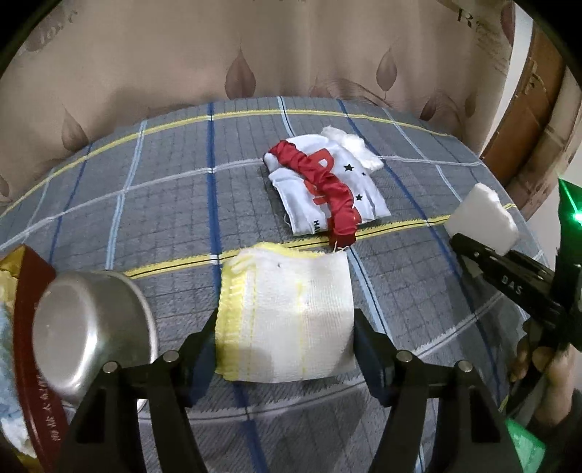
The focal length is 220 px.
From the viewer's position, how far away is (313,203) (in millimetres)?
175

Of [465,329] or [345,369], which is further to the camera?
[465,329]

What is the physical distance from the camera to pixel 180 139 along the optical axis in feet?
0.783

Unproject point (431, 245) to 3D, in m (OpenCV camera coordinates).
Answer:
(0.143, -0.005, 0.188)

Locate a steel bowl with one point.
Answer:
[91, 327]

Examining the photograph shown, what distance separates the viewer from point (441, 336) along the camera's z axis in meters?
0.139

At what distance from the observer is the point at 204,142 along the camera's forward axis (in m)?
0.239

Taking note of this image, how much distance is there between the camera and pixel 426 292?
0.160 meters

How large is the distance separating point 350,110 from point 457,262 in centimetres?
28.5

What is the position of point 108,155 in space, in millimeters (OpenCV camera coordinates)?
(-252, -135, 220)

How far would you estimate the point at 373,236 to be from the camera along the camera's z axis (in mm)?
186

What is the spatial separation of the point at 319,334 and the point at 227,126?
27.4cm

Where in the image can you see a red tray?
(29, 346)

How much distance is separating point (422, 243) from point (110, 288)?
280mm

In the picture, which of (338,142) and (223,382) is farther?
(338,142)

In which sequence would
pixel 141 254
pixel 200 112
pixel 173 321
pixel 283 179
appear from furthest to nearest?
pixel 200 112
pixel 283 179
pixel 141 254
pixel 173 321

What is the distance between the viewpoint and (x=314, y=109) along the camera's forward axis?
292 millimetres

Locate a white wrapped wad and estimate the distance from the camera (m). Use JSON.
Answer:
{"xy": [355, 146], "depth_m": 0.204}

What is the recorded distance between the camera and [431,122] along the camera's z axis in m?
0.391

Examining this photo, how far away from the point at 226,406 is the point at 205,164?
0.224 m
